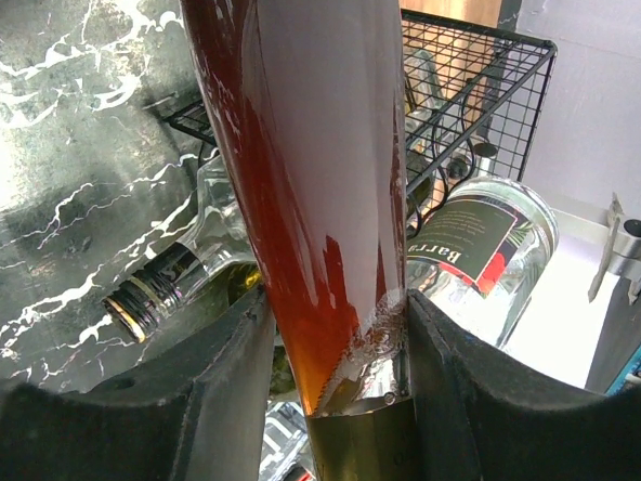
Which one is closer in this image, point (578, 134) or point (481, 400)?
point (481, 400)

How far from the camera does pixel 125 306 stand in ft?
0.751

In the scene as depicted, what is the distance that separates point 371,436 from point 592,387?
19.79 inches

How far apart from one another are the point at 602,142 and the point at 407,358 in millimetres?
605

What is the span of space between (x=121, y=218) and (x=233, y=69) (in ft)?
0.677

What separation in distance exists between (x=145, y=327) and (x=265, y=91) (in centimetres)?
17.4

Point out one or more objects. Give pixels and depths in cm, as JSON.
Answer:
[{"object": "wine bottle", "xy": [318, 164], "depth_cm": 10.1}]

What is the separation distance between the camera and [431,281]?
0.276 meters

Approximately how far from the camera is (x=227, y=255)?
264 mm

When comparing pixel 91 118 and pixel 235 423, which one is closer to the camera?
pixel 235 423

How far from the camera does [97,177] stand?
0.255m

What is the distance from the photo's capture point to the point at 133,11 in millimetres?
231

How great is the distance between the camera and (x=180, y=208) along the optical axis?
0.306 m

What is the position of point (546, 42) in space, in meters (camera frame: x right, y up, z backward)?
(0.141, 0.123, -0.283)

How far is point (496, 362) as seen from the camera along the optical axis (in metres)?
0.085

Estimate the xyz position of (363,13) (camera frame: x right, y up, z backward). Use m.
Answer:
(0.008, 0.044, -0.091)

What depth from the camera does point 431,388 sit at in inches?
4.01

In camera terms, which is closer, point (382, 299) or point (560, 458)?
point (560, 458)
